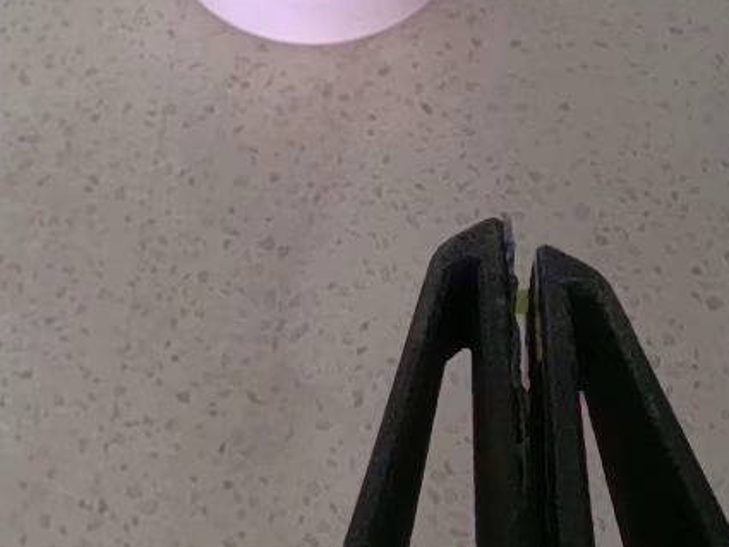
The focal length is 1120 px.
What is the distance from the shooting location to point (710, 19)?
374mm

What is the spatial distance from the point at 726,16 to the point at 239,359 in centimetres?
19.9

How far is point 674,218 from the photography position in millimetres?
337

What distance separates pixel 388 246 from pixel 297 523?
3.41 inches

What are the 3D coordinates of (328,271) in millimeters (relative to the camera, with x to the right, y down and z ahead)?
(-10, -1, 330)

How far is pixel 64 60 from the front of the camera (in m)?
0.367

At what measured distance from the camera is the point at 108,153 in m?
0.351

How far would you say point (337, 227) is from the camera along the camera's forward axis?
33.7 centimetres

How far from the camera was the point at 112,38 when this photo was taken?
0.371 metres

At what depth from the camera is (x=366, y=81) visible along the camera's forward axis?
361 millimetres

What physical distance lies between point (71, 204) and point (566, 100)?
157 mm

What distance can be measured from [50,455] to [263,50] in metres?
0.145

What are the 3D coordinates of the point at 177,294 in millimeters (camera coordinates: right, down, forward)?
(-54, 6, 329)

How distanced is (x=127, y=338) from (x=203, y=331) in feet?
0.071

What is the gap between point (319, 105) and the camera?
1.172 feet

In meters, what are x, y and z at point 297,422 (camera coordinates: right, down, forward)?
(-0.018, 0.041, 0.311)

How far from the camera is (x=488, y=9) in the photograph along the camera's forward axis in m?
0.375
